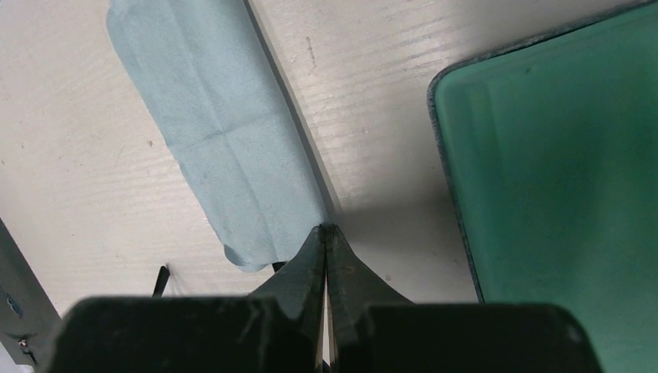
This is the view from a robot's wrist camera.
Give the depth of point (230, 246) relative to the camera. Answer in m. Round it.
Point (230, 246) sits about 0.18 m away.
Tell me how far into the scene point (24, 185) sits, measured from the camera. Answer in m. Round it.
Point (24, 185) sits about 0.23 m away.
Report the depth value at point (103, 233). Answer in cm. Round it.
22 cm from the camera.
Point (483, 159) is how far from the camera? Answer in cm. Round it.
Roughly 12 cm from the viewpoint.
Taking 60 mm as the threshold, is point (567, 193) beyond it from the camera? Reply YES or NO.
YES
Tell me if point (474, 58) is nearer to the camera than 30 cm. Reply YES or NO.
YES
